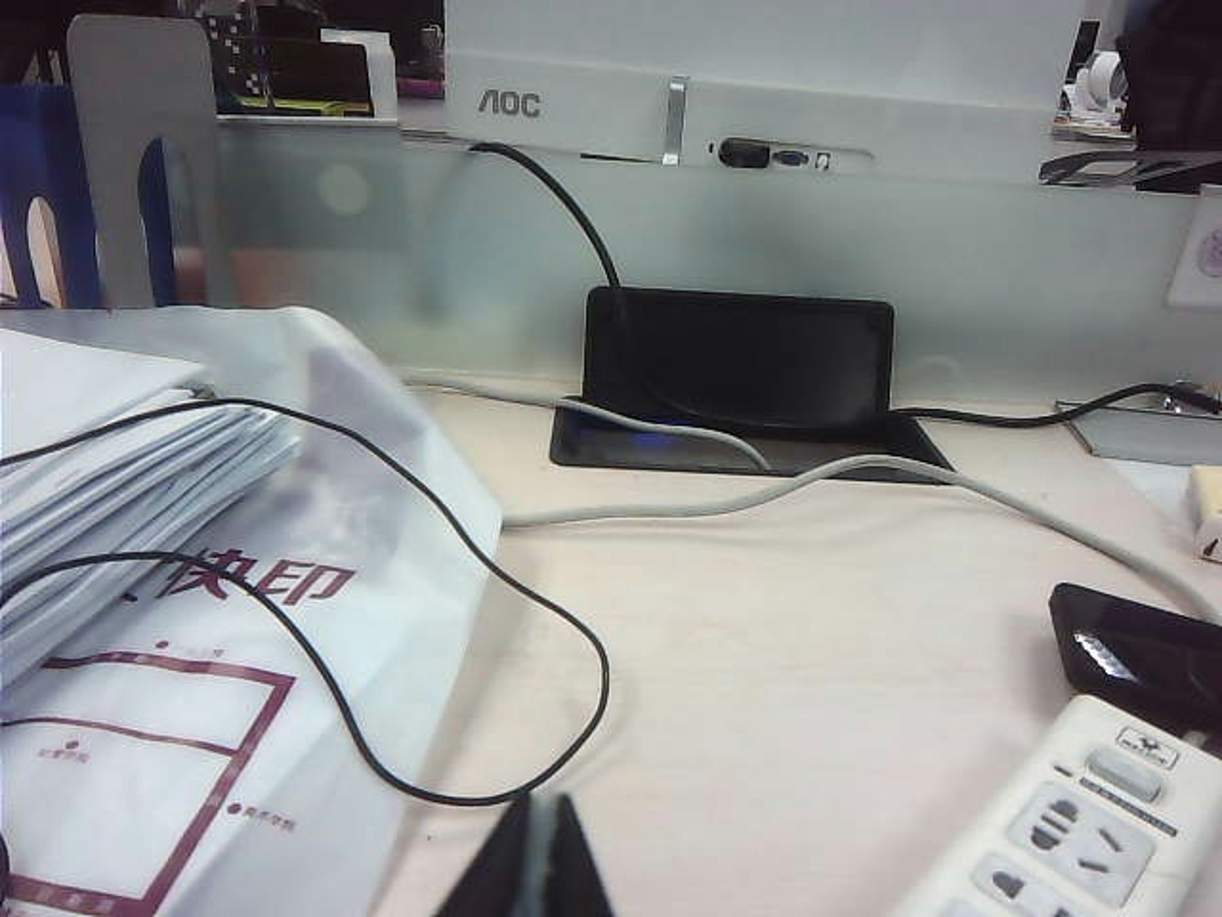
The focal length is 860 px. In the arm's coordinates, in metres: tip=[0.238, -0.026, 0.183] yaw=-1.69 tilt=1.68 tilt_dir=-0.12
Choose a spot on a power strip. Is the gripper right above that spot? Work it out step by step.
Power strip: at (1100, 830)
Where the gripper would land: below the picture
Offset right in the picture ≈ 0.157 m
Offset up in the picture ≈ 0.133 m
Picture right, in the arm's axes = (cos(yaw), sin(yaw)) = (cos(-1.69), sin(-1.69)) = (-0.119, -0.993)
Picture up, in the arm's axes = (-sin(yaw), cos(yaw)) = (0.993, -0.119)
Move = offset right * picture right + offset up * picture up = 0.157 * (-0.119, -0.993) + 0.133 * (0.993, -0.119) = (0.113, -0.172) m
Goal = tip + move = (0.238, -0.026) + (0.113, -0.172) = (0.351, -0.198) m
Distance to move = sqrt(0.113^2 + (-0.172)^2) = 0.206 m
Lined up (within 0.02 m)? 0.206 >= 0.02, so no
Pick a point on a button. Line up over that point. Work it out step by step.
Button: at (1127, 774)
Where the gripper would land: below the picture
Offset right in the picture ≈ 0.177 m
Offset up in the picture ≈ 0.156 m
Picture right, in the arm's axes = (cos(yaw), sin(yaw)) = (cos(-1.69), sin(-1.69)) = (-0.119, -0.993)
Picture up, in the arm's axes = (-sin(yaw), cos(yaw)) = (0.993, -0.119)
Move = offset right * picture right + offset up * picture up = 0.177 * (-0.119, -0.993) + 0.156 * (0.993, -0.119) = (0.134, -0.194) m
Goal = tip + move = (0.238, -0.026) + (0.134, -0.194) = (0.372, -0.220) m
Distance to move = sqrt(0.134^2 + (-0.194)^2) = 0.236 m
Already lined up (within 0.02 m)? 0.236 >= 0.02, so no
